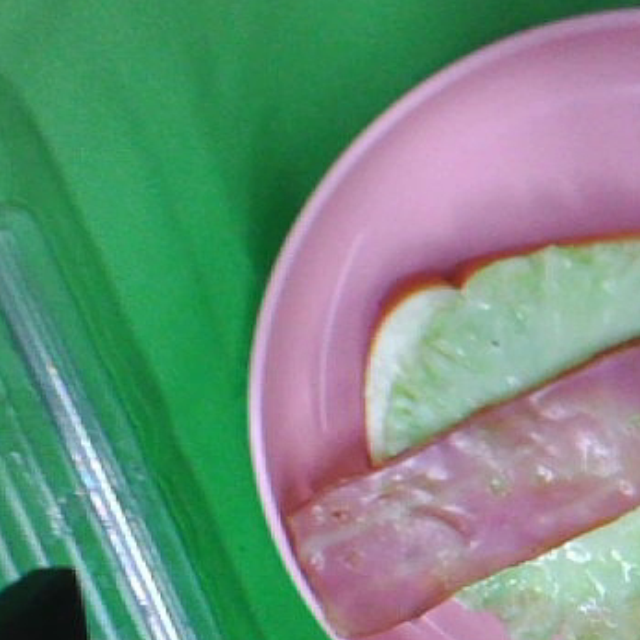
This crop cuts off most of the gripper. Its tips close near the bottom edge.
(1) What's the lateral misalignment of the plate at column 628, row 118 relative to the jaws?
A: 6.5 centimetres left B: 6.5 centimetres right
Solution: B
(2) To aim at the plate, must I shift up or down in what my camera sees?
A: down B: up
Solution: B
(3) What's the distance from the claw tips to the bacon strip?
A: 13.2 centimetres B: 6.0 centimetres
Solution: A
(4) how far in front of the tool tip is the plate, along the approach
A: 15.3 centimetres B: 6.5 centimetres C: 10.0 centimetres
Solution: A
